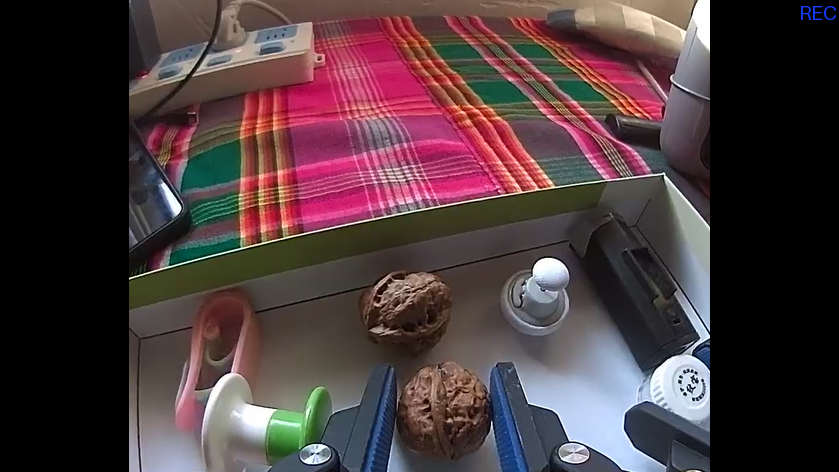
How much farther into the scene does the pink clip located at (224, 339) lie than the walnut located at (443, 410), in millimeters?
Approximately 21 mm.
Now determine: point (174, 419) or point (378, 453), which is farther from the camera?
Point (174, 419).
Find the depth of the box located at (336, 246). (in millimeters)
Approximately 136 mm.
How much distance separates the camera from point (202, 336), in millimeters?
Approximately 121 mm.
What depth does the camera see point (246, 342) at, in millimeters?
Approximately 120 mm.
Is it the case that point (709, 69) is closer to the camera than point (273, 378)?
Nope.
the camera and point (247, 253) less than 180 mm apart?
Yep.
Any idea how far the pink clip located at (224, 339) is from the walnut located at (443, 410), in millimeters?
Approximately 76 mm.
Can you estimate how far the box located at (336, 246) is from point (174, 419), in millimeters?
Approximately 87 mm.
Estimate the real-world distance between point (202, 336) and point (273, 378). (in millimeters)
Approximately 29 mm.
